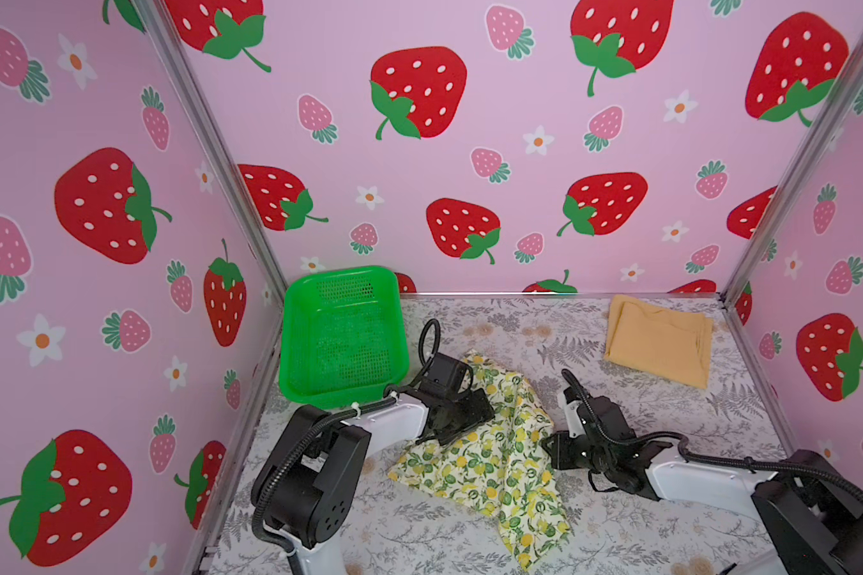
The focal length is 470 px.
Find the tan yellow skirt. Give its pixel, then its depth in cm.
(676, 345), 112.2 cm
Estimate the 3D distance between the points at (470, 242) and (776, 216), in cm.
70.5
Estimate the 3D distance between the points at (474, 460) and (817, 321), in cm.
75.3
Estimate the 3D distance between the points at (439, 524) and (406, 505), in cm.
7.3
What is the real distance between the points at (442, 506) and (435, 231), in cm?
62.9
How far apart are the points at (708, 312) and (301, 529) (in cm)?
109.4
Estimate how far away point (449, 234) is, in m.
1.132
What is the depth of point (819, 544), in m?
0.448
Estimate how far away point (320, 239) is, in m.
1.131
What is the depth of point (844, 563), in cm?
44.2
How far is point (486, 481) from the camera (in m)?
0.916
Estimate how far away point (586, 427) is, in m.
0.738
